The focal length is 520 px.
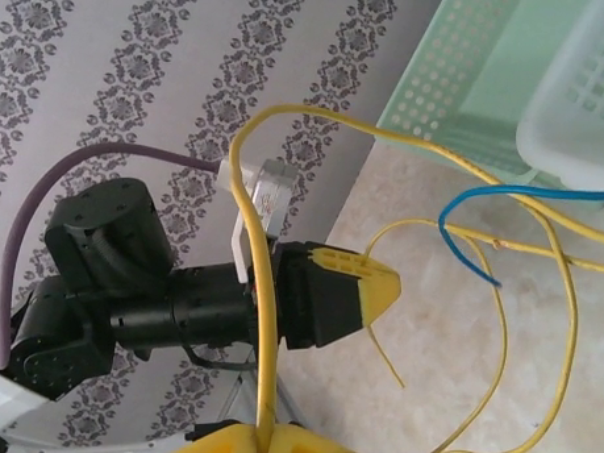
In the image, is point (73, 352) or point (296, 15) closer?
point (73, 352)

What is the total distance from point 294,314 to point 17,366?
7.92 inches

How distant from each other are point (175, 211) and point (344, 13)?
375 mm

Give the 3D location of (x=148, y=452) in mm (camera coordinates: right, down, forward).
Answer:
(-150, 220, 481)

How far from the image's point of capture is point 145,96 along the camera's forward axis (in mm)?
701

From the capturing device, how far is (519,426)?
388 millimetres

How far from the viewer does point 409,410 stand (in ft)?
1.601

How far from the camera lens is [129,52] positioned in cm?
68.2

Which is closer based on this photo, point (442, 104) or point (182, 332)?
point (182, 332)

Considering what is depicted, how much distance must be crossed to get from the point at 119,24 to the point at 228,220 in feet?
1.000

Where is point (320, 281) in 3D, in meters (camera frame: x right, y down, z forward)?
(0.011, 0.035, 0.334)

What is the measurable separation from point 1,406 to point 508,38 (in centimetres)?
60.0

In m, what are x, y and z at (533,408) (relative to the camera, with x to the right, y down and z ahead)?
(0.169, 0.134, 0.384)

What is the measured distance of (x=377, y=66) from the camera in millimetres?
804

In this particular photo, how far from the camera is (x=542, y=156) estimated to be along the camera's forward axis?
33.2 cm

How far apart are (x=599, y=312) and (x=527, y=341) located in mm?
58

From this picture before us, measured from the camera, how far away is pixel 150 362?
790 mm

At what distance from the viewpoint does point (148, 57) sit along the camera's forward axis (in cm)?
69.1

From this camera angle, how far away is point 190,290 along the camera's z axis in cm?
34.8

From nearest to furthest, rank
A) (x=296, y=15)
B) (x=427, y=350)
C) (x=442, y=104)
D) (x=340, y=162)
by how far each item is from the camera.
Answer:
(x=427, y=350)
(x=442, y=104)
(x=296, y=15)
(x=340, y=162)

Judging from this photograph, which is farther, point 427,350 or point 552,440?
point 427,350

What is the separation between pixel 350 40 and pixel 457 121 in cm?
25.9

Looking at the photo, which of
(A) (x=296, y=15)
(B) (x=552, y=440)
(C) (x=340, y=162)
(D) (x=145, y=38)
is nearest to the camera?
(B) (x=552, y=440)
